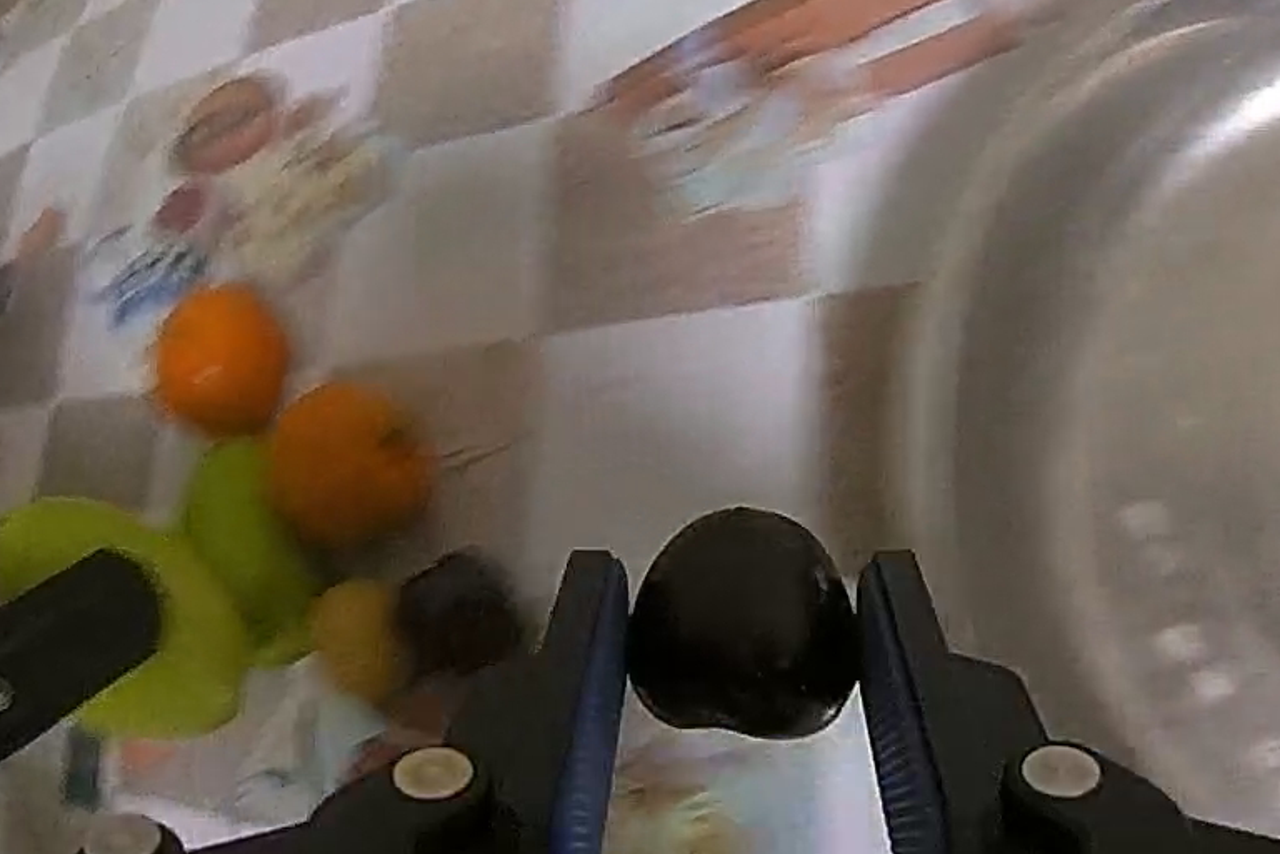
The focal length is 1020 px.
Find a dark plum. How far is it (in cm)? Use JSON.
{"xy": [740, 621], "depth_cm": 11.3}
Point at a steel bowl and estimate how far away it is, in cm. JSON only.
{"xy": [1004, 209], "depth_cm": 18.3}
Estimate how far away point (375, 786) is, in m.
0.074
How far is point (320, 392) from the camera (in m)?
0.218
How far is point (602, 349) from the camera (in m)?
0.233
